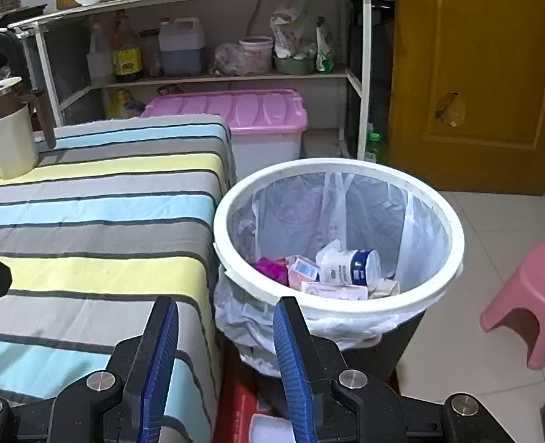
1. What depth does the camera see pixel (88, 31) at?
It's 46.6 in away.
2. If I'm looking through this camera, how far away is pixel (442, 37)?
About 40.8 in from the camera.
3. Is the gap between the camera and pixel (286, 315) smaller than 10 in? (yes/no)
Yes.
4. Please report the distance between the lens and pixel (177, 388).
About 8.7 in.
5. Depth of pixel (306, 345) from the viewer?
That's 3.8 in.
6. Say how far pixel (442, 37) is from pixel (177, 388).
That's roughly 48.8 in.
7. Find the depth of pixel (327, 137).
Approximately 62.7 in.
